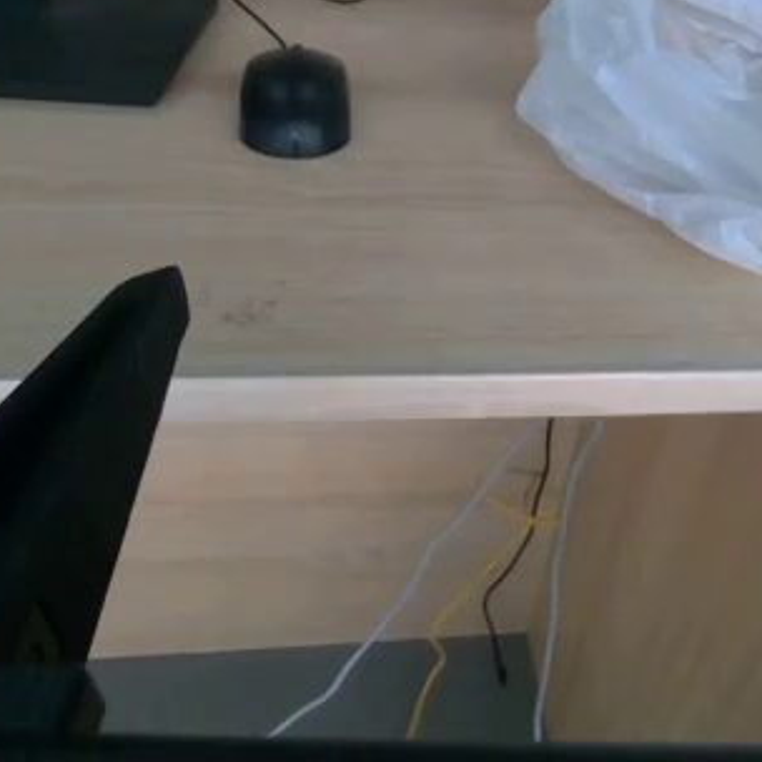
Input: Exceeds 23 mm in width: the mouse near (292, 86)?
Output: Yes
